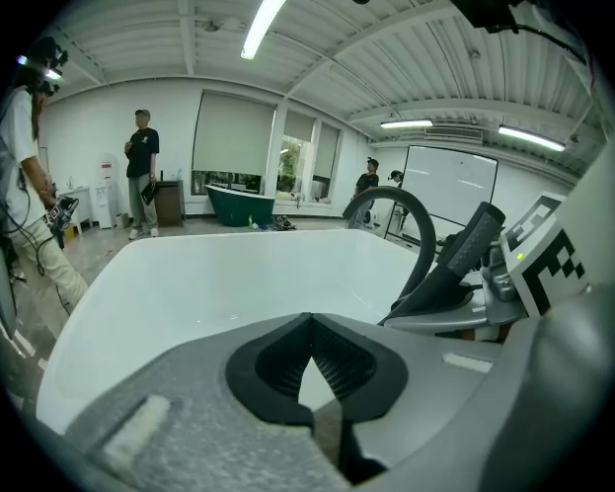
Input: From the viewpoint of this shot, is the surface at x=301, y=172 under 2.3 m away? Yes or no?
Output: no
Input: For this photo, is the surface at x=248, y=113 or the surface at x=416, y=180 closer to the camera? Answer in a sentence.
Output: The nearer one is the surface at x=416, y=180.
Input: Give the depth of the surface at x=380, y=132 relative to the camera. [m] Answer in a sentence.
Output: I'd say 3.40 m.
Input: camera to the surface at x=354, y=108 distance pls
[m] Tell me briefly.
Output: Around 2.55 m.
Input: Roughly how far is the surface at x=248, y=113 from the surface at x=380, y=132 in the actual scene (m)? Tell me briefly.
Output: 3.50 m or so.
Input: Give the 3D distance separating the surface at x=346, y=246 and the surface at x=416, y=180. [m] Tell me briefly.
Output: 1.52 m
